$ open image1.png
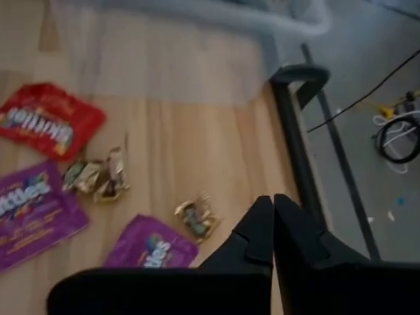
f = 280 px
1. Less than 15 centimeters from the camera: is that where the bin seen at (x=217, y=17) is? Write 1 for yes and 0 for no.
0
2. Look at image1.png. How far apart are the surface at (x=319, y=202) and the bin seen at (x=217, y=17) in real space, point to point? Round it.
24 centimeters or so.
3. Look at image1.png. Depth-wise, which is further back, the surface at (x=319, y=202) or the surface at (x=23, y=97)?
The surface at (x=319, y=202) is further away.
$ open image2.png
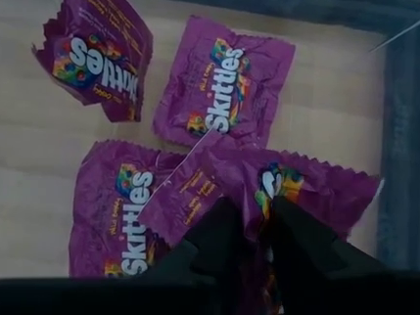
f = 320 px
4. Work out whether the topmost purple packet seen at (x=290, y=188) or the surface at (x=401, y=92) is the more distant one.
The surface at (x=401, y=92), it's more distant.
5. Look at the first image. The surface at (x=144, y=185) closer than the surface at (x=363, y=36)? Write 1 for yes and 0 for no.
1
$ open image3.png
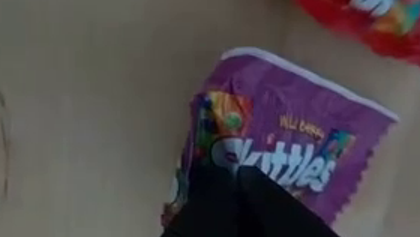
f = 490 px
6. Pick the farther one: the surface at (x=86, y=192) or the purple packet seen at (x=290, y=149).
Looks like the surface at (x=86, y=192).
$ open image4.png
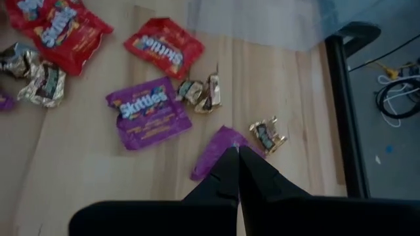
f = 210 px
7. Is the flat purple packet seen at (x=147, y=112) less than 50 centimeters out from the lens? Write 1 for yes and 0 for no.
1
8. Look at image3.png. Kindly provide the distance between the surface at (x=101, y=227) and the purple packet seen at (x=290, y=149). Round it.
Somewhere around 7 centimeters.
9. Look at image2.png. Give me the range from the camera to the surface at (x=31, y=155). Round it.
20 centimeters.
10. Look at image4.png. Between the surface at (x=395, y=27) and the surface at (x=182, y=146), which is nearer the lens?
The surface at (x=182, y=146) sits closer.
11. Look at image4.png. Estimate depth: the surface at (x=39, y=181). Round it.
20 centimeters.
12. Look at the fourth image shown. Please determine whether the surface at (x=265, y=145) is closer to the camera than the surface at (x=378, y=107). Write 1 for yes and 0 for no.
1
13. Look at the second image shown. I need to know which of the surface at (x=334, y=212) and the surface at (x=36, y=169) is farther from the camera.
The surface at (x=36, y=169) is further.
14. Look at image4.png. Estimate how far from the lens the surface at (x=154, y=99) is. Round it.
Approximately 25 centimeters.
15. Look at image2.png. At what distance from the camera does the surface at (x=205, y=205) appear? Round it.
About 15 centimeters.
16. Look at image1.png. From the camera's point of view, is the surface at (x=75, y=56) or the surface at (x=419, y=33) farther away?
the surface at (x=419, y=33)
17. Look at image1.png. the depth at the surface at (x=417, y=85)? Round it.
Its depth is about 233 centimeters.
